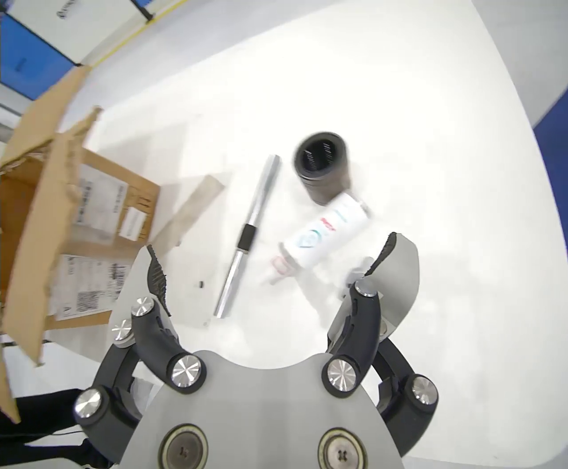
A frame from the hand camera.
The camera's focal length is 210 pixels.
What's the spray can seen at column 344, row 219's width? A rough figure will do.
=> 4 centimetres.
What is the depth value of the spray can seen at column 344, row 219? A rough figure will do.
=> 21 centimetres.
